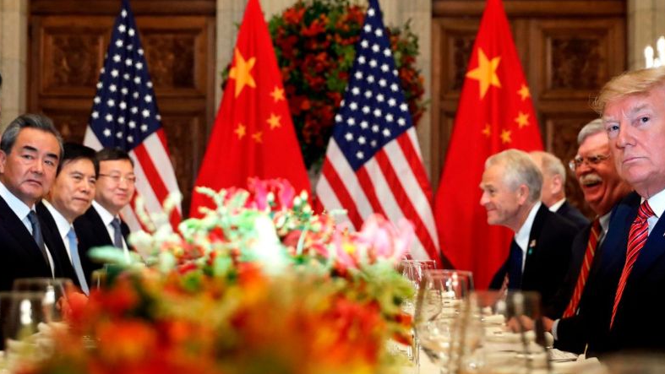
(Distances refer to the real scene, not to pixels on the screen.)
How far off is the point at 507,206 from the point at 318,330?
4690 millimetres

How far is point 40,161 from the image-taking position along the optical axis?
460 cm

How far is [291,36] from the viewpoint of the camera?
24.6 feet

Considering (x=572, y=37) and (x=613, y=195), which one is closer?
(x=613, y=195)

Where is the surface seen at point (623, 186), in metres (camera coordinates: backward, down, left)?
(-4.82, 0.00, -1.37)

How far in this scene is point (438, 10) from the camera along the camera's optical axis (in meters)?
8.74

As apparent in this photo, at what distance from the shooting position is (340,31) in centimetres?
749

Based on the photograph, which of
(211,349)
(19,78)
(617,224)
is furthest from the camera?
(19,78)

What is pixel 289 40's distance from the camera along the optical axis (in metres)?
7.47

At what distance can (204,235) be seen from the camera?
198 centimetres

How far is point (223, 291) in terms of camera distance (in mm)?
1202

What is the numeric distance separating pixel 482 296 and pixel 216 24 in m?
7.32

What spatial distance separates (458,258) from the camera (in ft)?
23.6

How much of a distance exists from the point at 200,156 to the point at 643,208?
19.3 ft

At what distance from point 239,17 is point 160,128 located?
1.44 meters

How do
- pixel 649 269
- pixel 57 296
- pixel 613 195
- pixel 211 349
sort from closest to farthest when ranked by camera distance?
pixel 211 349 → pixel 57 296 → pixel 649 269 → pixel 613 195

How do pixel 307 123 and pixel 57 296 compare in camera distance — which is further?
pixel 307 123

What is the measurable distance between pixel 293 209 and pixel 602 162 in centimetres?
289

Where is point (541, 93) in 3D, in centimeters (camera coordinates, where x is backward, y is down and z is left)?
(-877, -81, -179)

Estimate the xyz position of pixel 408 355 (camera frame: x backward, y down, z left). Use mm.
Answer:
(-2722, 456, -205)

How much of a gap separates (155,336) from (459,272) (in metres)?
1.47

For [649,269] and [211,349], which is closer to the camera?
[211,349]

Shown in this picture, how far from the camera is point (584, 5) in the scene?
28.8 feet
